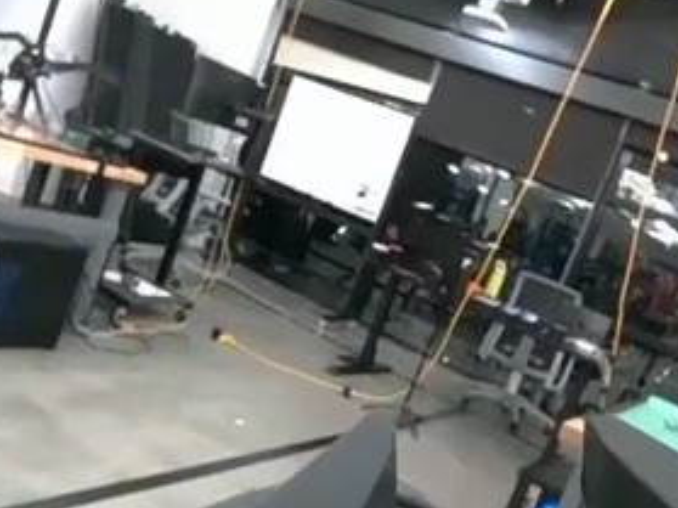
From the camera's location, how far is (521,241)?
4.776 meters

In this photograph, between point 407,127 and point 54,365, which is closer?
point 54,365

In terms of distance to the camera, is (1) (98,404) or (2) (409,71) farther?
(2) (409,71)

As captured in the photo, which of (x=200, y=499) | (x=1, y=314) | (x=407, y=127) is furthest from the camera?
(x=407, y=127)

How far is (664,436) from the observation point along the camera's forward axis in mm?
2163

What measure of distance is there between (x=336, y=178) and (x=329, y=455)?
18.069 feet

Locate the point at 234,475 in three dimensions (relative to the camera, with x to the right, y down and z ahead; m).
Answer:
(-0.380, 0.818, 2.898)

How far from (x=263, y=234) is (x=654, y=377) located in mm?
3028

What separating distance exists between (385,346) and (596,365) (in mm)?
1950

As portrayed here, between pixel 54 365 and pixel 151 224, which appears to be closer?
pixel 54 365

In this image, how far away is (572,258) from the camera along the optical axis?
453.5 cm

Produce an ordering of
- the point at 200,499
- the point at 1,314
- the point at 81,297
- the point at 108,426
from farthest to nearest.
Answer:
the point at 81,297 > the point at 1,314 > the point at 108,426 > the point at 200,499

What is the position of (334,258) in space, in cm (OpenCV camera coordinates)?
(-2.2, 4.5, 574.3)

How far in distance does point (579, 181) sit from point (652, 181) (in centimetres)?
44.0

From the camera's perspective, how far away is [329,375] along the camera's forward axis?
14.985 ft

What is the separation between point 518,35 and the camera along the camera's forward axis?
16.660 feet

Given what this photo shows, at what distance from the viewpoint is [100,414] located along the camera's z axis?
3.044 meters

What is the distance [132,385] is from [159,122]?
136.8 cm

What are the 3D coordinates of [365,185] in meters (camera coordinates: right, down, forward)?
(0.196, -0.456, 5.458)

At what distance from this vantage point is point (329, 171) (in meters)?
5.599

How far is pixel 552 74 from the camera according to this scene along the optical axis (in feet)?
16.192

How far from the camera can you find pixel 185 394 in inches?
139.12

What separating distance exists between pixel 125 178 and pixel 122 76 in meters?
0.634
